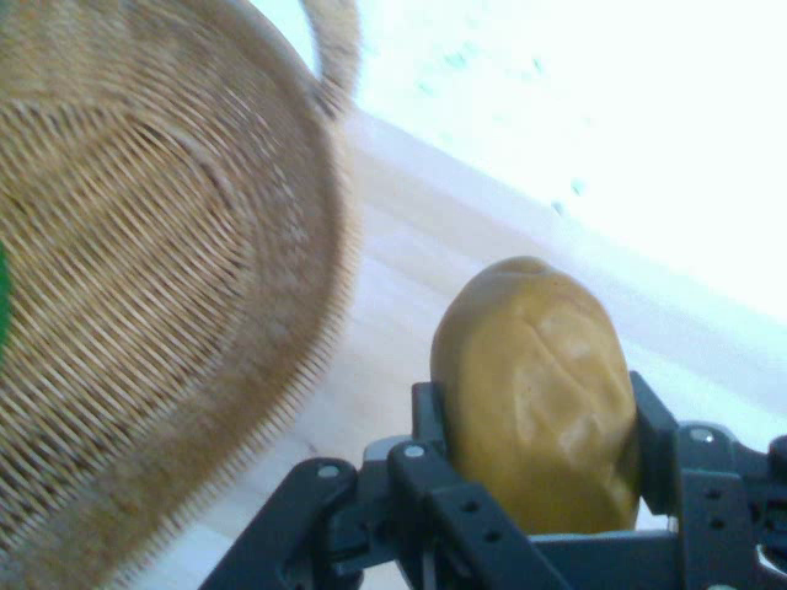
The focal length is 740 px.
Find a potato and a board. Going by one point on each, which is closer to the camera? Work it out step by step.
Potato: pixel (534, 392), depth ~ 14.9 cm
Board: pixel (394, 320), depth ~ 35.6 cm
Depths: 14.9 < 35.6
Answer: potato
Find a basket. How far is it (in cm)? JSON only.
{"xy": [146, 269], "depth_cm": 34.1}
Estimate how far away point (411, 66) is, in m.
0.385
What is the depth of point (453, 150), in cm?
37.9
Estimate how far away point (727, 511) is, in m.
0.106
